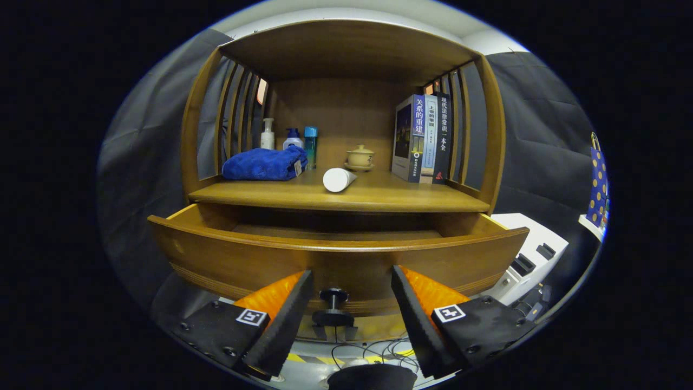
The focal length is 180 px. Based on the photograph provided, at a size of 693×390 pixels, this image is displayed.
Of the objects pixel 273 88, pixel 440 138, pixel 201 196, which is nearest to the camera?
pixel 201 196

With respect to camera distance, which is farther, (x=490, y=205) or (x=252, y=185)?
(x=252, y=185)

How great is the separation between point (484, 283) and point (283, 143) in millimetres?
632

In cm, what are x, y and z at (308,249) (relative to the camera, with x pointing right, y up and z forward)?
(-3.5, -4.4, 13.5)

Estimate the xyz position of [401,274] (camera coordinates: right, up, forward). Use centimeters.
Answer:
(3.9, -6.5, 12.5)

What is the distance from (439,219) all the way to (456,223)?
0.229 feet

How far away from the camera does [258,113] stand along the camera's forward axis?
464 millimetres

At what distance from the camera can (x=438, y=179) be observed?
1.341 feet

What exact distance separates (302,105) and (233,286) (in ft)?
2.053

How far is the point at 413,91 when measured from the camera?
51.2 cm

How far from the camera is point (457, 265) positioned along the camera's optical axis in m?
0.154

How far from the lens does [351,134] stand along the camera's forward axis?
0.569m

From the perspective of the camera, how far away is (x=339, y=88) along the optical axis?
0.506 metres

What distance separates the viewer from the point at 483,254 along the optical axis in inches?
6.08

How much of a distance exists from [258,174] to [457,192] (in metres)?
0.428

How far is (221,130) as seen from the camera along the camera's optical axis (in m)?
0.295

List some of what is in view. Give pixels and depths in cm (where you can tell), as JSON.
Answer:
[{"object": "countertop", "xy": [379, 197], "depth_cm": 26.8}, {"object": "folded blue towel", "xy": [262, 163], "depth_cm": 33.7}, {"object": "lidded teacup", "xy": [360, 157], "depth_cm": 50.1}, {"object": "white machine", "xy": [533, 260]}, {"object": "white cylinder", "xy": [338, 179], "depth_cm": 27.1}, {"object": "dark round knob", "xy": [333, 296], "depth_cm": 14.6}]

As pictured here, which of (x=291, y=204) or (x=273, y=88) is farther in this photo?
(x=273, y=88)
